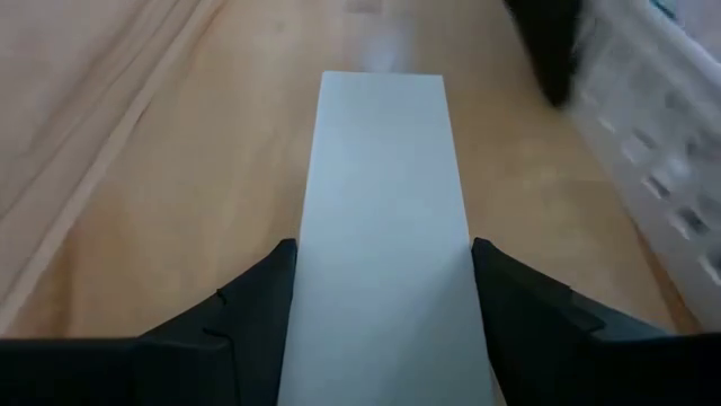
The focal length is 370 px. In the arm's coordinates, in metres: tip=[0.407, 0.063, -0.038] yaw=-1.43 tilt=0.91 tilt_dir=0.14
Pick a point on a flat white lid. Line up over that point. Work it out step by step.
Flat white lid: pixel (377, 214)
Spot straight below the gripper: (395, 264)
Error right in the image ≈ -0.006 m
Error up in the image ≈ 0.011 m
Image right, in the arm's axes = (cos(yaw), sin(yaw)) = (cos(-1.43), sin(-1.43)) = (0.140, -0.990)
Image up, in the arm's axes = (-sin(yaw), cos(yaw)) = (0.990, 0.140)
Move = error right · image right + error up · image up = -0.006 · (0.140, -0.990) + 0.011 · (0.990, 0.140) = (0.010, 0.007) m
Goal = tip + move = (0.407, 0.063) + (0.010, 0.007) = (0.417, 0.070) m
Length of the move = √(0.010² + 0.007²) = 0.012 m
Already lined up (within 0.02 m)? 0.012 < 0.02, so yes
